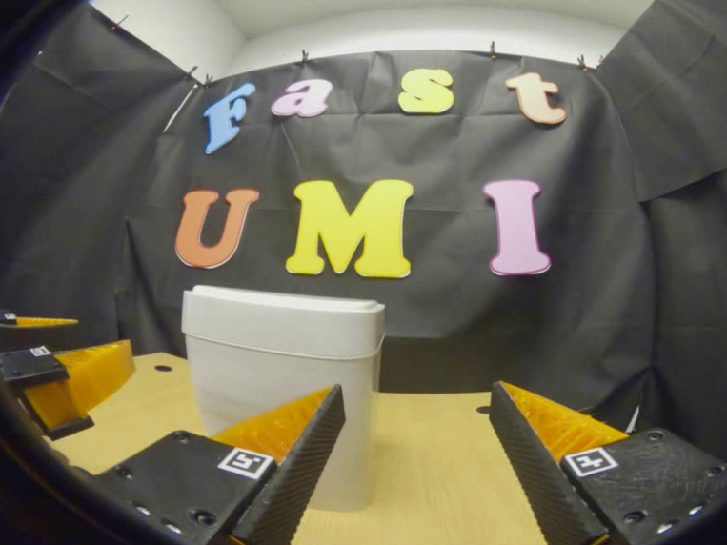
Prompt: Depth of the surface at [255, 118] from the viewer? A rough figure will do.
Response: ~97 cm.

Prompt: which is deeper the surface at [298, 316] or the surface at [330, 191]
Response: The surface at [330, 191].

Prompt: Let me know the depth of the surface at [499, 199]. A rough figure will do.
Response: ~72 cm.

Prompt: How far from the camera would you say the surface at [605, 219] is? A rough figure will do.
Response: ~63 cm.

